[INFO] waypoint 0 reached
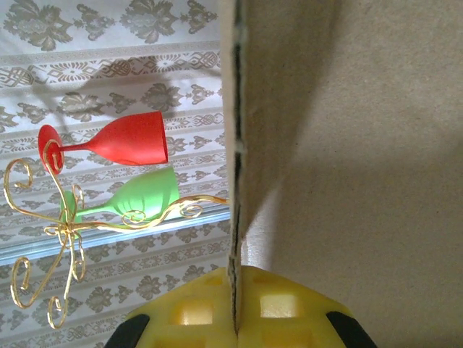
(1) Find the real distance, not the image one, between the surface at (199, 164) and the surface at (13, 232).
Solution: ~53.9 cm.
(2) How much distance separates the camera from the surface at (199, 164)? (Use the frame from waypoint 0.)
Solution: ~70.0 cm.
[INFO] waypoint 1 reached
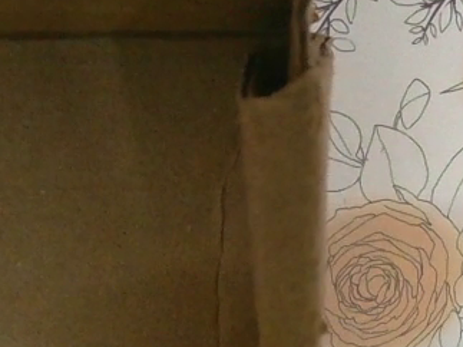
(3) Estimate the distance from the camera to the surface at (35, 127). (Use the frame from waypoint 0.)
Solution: ~47.7 cm.
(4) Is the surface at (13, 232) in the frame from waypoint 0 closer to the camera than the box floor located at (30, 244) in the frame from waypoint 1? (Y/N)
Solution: N.
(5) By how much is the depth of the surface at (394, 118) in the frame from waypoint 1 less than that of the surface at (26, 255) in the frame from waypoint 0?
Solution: 69.2 cm.
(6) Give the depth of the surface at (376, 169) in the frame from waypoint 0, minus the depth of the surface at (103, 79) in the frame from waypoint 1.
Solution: 4.1 cm.
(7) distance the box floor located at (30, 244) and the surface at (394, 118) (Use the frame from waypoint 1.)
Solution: ~7.6 cm.
